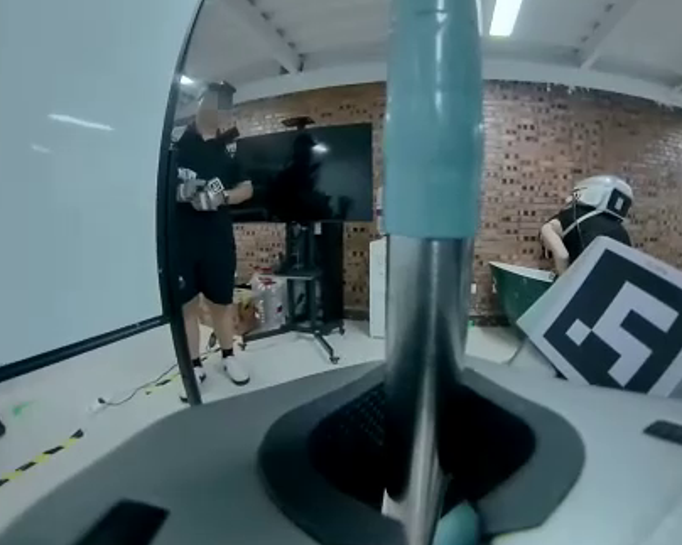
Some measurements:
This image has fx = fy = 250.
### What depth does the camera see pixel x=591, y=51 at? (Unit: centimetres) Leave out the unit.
104

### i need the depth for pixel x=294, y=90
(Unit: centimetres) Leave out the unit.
239

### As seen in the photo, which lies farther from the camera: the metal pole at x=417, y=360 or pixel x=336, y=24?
pixel x=336, y=24

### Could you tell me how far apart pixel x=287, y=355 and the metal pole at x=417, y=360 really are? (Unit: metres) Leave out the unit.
2.02

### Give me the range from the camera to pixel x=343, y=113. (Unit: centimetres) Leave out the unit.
228

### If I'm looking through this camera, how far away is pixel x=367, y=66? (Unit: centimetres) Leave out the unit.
208

